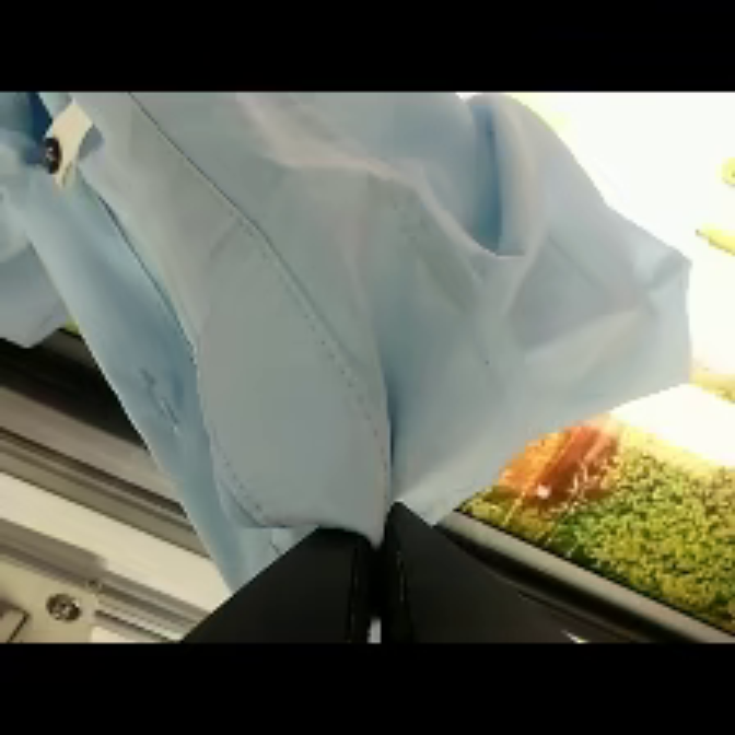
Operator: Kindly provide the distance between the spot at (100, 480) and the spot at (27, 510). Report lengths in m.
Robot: 0.043 metres
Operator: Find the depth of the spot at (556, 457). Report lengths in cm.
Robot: 38.7 centimetres
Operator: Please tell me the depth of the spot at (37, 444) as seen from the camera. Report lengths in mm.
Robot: 395 millimetres
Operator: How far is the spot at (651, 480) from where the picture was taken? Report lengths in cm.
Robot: 38.8 centimetres
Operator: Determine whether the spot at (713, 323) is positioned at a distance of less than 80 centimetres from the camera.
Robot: Yes
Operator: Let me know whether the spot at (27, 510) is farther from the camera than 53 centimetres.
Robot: No
